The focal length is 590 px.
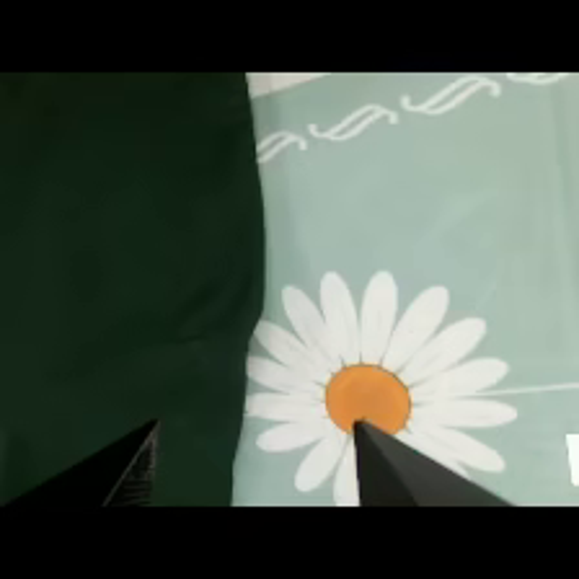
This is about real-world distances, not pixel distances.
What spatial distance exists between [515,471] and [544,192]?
129 mm

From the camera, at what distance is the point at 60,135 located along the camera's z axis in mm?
279

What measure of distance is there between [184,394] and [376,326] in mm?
106

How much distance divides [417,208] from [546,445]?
12.4 centimetres

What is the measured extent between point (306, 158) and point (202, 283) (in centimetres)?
7.7

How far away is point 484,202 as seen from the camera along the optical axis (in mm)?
239

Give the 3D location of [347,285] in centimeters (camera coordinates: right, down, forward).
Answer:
(4.4, -1.6, 26.9)

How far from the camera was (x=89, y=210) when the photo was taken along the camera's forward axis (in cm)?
29.0

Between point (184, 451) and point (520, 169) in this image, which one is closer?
point (520, 169)

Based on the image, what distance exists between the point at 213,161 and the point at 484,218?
0.117 metres

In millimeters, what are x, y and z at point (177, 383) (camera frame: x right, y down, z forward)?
(-39, 33, 310)

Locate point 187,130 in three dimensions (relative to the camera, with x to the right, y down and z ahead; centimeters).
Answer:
(-2.8, -8.4, 26.0)

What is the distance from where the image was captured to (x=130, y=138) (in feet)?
0.884

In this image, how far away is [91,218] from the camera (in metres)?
0.291

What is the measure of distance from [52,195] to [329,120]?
141mm

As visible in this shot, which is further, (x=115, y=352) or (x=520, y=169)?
(x=115, y=352)

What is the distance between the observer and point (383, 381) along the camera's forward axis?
28.0 centimetres

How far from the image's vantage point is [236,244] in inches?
10.75

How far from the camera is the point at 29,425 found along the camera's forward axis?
1.151 ft

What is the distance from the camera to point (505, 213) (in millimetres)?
237
